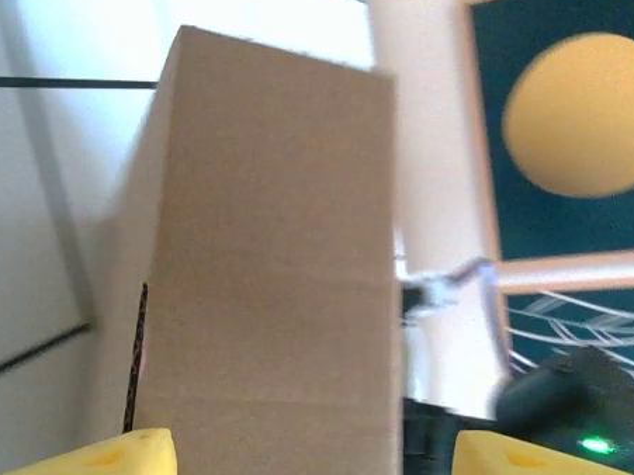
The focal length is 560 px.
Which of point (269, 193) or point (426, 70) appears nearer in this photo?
point (269, 193)

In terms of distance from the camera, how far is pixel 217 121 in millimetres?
117

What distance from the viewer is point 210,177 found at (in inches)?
4.47

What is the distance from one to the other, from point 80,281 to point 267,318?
5.75 inches

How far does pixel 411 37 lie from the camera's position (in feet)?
2.206

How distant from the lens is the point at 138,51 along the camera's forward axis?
27.7cm

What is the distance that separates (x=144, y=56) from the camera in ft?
0.917

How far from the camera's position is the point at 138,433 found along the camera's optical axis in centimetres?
8.6

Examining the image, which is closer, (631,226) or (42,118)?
(42,118)

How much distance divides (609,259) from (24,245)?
25.11 inches

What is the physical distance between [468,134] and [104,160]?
51.7 centimetres

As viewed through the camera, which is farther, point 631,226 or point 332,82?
point 631,226

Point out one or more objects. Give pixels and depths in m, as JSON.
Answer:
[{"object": "box", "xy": [272, 266], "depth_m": 0.115}]

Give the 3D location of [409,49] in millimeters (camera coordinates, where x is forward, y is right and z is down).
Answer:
(675, 111, -225)

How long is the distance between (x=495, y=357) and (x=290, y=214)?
66.7 centimetres

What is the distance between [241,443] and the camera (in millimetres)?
104

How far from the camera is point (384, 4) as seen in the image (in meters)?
0.674

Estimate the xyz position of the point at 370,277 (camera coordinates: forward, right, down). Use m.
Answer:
(0.124, 0.012, 0.009)
